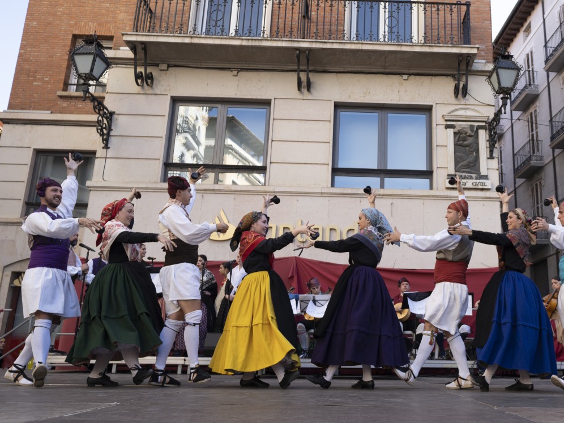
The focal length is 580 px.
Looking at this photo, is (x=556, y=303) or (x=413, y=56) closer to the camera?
(x=556, y=303)

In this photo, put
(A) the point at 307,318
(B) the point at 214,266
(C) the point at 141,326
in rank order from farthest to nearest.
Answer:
1. (B) the point at 214,266
2. (A) the point at 307,318
3. (C) the point at 141,326

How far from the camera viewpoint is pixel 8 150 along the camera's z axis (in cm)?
1483

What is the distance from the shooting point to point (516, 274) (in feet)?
19.0

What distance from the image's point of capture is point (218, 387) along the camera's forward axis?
217 inches

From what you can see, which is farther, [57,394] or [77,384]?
[77,384]

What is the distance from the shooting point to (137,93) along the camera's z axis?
13.2 meters

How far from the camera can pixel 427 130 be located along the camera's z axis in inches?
512

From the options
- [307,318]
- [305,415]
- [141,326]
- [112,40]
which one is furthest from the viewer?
[112,40]

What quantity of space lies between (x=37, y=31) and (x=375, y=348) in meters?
14.2

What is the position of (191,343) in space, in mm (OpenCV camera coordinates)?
(-898, 1313, 5802)

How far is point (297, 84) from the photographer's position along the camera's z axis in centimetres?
1295

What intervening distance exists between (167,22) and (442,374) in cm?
979

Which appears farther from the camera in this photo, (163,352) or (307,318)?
(307,318)

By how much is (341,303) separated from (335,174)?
728cm

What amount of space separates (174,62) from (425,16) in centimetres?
597

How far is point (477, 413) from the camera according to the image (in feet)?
10.8

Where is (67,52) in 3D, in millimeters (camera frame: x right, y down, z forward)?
(-5752, -4257, 15729)

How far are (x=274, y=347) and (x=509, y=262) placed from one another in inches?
101

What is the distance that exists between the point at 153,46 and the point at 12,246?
5.95 metres

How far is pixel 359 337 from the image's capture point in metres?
5.54

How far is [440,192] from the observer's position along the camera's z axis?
12126mm

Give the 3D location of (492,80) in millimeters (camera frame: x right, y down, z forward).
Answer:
(4257, -2647, 11669)
